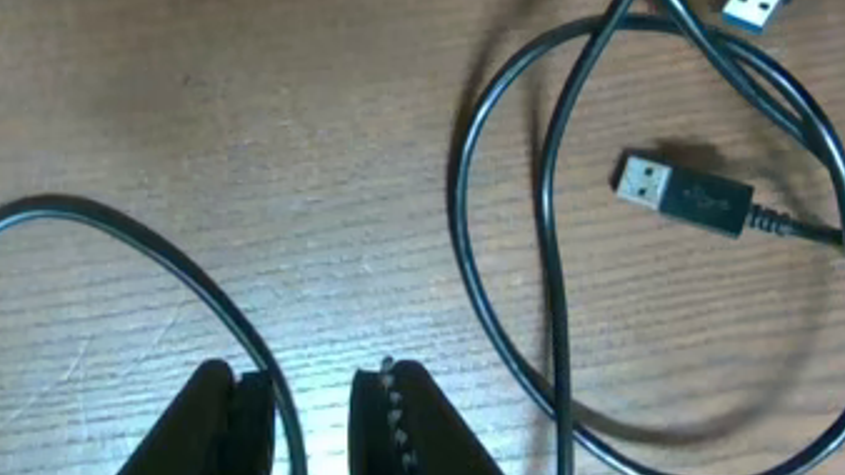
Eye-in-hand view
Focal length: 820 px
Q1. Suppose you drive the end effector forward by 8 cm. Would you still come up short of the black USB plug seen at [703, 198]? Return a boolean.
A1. true

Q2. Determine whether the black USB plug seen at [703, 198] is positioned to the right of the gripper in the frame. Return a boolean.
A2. true

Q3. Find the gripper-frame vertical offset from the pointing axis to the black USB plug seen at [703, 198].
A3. down 4.7 cm

